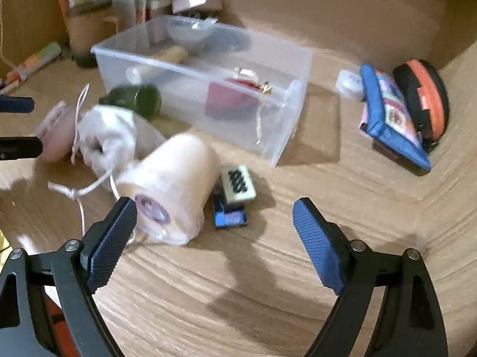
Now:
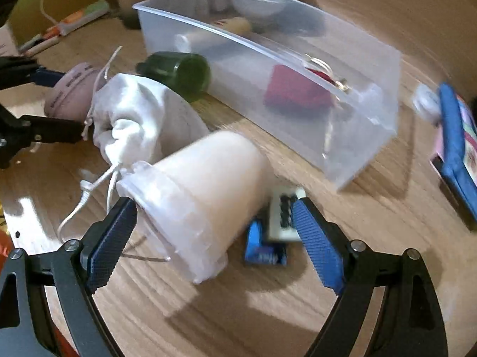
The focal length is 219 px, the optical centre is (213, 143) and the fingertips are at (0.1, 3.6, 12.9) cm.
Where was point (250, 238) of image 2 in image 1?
[216, 210]
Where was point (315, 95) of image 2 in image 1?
[243, 100]
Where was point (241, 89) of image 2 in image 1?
[186, 106]
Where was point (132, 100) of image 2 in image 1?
[112, 124]
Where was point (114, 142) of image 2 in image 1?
[105, 156]
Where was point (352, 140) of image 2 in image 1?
[278, 126]
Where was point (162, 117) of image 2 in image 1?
[135, 133]
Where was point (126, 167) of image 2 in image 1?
[116, 172]
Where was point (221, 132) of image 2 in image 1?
[177, 137]
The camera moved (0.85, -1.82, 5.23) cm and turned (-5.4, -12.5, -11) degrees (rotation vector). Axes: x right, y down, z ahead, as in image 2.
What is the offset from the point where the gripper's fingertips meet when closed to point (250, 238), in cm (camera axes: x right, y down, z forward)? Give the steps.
Same point in image 1: (216, 210)
Lens distortion: too large to triangulate
Depth by eye ≈ 12.3 cm
Right of the camera ≈ 2.2 cm
Down from the camera ≈ 5.8 cm
Offset = (right, down, depth) − fingertips = (2.2, 5.8, 12.3) − (0.1, 3.6, 12.9) = (2.1, 2.2, -0.6) cm
Between the fingers? no
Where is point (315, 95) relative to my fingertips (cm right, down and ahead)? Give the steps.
Same point in image 1: (243, 100)
Lens distortion: too large to triangulate
Depth by eye ≈ 12.0 cm
Right of the camera ≈ 6.2 cm
Down from the camera ≈ -2.9 cm
Offset = (right, down, depth) − fingertips = (6.2, -2.9, 12.0) − (0.1, 3.6, 12.9) = (6.1, -6.5, -0.9) cm
Between the fingers? no
